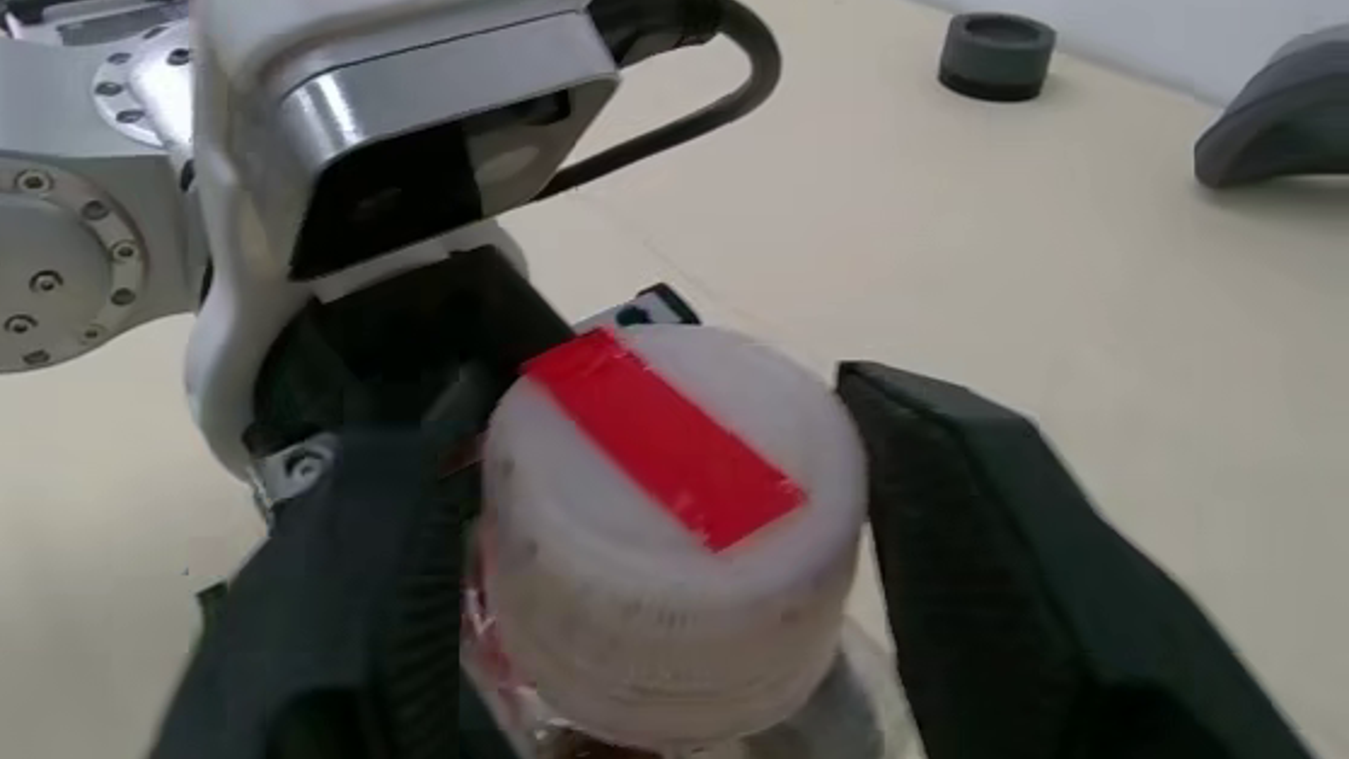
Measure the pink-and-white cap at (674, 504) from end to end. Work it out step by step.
Actual size ≈ 4.3 cm
Opposite edges: (674, 327), (674, 748)
Size in pixels = 748 - 327 = 421 px
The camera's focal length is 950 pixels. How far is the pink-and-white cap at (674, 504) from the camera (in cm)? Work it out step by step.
Distance from the camera = focal length · actual size / size in pixels = 950 · 4.3 / 421 = 9.7 cm
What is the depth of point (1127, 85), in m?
0.60
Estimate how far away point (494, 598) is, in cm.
10.0
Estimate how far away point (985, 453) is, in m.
0.07
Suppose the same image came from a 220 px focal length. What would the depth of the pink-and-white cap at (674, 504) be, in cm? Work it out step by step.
Distance from the camera = focal length · actual size / size in pixels = 220 · 4.3 / 421 = 2.2 cm
